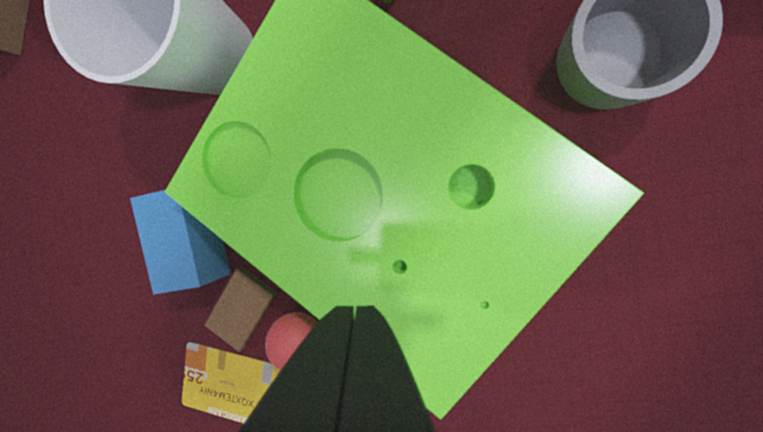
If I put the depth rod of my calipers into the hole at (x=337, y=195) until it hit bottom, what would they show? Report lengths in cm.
0.8
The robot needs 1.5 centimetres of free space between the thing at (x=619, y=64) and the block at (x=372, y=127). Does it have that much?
Yes
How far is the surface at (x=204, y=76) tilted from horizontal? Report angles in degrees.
82
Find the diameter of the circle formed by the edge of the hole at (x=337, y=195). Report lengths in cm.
5.1
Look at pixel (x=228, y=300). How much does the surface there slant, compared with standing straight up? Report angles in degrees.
90
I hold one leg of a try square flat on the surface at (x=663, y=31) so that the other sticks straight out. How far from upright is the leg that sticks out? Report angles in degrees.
85
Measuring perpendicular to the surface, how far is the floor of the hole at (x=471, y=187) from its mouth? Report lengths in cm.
2.1
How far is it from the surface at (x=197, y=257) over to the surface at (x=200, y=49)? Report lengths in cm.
13.1
